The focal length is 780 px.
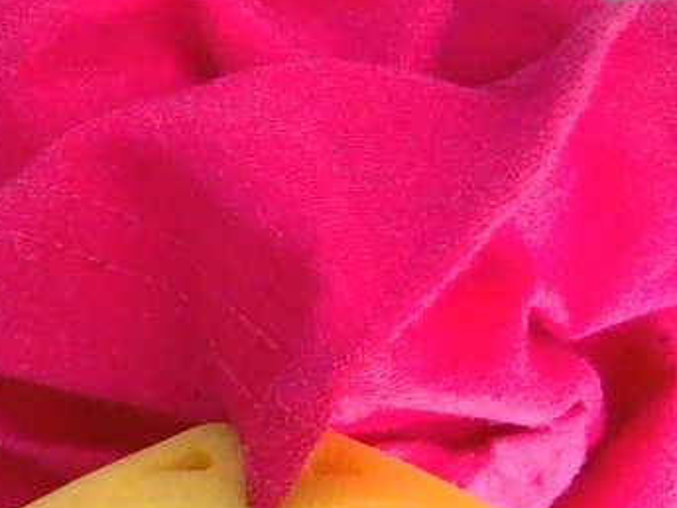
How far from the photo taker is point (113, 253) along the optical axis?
0.099m

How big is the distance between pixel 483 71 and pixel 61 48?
8.0cm

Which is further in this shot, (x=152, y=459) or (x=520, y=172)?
(x=520, y=172)

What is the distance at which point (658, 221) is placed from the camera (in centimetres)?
14.0

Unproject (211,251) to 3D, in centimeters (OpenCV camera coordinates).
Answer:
(-1.5, 0.0, 9.3)

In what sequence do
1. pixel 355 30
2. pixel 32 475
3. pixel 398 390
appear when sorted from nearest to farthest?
pixel 398 390
pixel 32 475
pixel 355 30

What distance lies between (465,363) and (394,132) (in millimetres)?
34

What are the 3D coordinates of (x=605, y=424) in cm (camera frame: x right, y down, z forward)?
(4.9, 3.1, 15.3)

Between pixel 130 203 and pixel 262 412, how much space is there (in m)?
0.034

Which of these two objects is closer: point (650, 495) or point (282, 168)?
point (282, 168)

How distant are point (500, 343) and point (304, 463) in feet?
0.166

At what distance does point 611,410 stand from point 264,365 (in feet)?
0.302

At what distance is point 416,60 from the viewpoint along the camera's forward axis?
147 millimetres

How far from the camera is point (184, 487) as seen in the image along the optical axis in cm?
7.6

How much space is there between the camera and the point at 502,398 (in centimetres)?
11.7

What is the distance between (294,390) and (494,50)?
0.330ft

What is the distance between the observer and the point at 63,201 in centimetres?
9.8

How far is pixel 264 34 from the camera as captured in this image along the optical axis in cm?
12.9

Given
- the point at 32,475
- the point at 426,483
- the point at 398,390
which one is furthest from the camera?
the point at 32,475

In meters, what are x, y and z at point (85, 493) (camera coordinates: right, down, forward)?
(-0.024, 0.023, 0.073)

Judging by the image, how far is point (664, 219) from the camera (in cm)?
14.0

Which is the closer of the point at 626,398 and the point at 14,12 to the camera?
the point at 14,12

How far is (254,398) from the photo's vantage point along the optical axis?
8.6 cm
